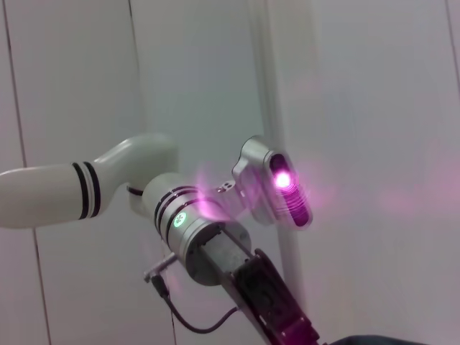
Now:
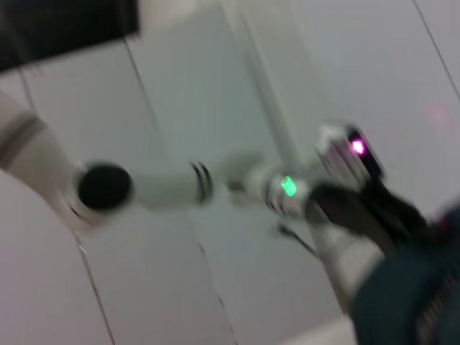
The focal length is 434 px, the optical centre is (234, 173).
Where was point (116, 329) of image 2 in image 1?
[45, 294]
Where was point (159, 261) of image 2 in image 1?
[107, 233]
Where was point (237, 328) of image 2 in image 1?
[175, 321]
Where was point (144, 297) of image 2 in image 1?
[82, 267]
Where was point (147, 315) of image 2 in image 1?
[82, 287]
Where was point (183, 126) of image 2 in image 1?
[165, 93]
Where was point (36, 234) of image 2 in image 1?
out of view
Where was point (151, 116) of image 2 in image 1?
[131, 73]
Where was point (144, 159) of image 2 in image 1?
[113, 119]
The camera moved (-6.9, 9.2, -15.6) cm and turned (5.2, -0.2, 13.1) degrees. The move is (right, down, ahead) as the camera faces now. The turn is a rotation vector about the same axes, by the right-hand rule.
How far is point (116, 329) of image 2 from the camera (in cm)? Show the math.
Same point in image 1: (45, 294)
Lens distortion: small
Corrected for the turn = (45, 294) rotated by (-5.2, 0.2, -13.1) degrees = (78, 379)
Shift in y = 379 - 329 = 50 px
Pixels from centre = 379 - 173 = 206 px
Depth = (focal length * move down - pixels from centre * move ahead) / shift = (434 * 9.2 - 206 * (-15.6)) / 50 = (3992.8 - (-3213.6)) / 50 = 7206.4 / 50 = 144.1 cm
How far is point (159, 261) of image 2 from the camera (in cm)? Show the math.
Same point in image 1: (107, 233)
Lens distortion: small
Corrected for the turn = (107, 233) rotated by (-5.2, 0.2, -13.1) degrees = (128, 301)
Shift in y = 301 - 261 = 40 px
Pixels from centre = 301 - 173 = 128 px
Depth = (focal length * move down - pixels from centre * move ahead) / shift = (434 * 9.2 - 128 * (-15.6)) / 40 = (3992.8 - (-1996.8)) / 40 = 5989.6 / 40 = 149.7 cm
